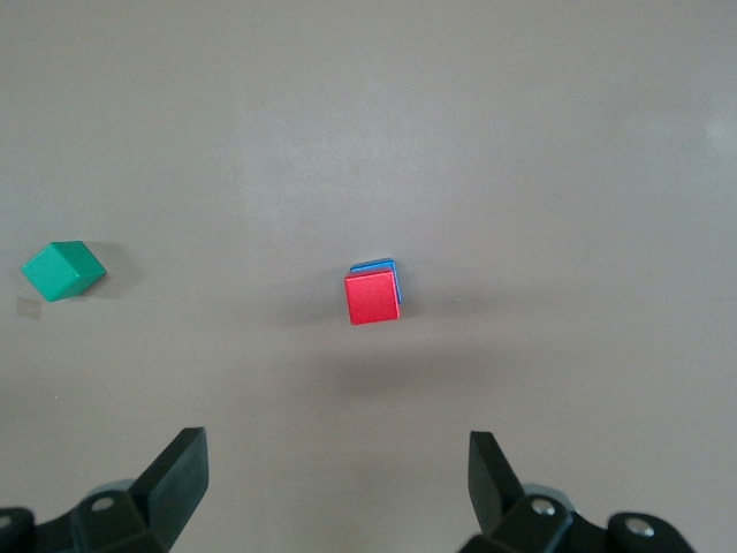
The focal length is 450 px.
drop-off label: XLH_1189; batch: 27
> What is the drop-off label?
XLH_1189
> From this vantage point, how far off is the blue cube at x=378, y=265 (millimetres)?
490
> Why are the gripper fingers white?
They aren't white; they're black.
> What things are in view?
Green, red and blue blocks, and black gripper fingers.
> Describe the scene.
Three coloured blocks sit on a plain, smooth grey surface. A red block near the middle mostly covers a blue one, and a green block is off to the left. Two black gripper fingers reach in from the bottom corners.
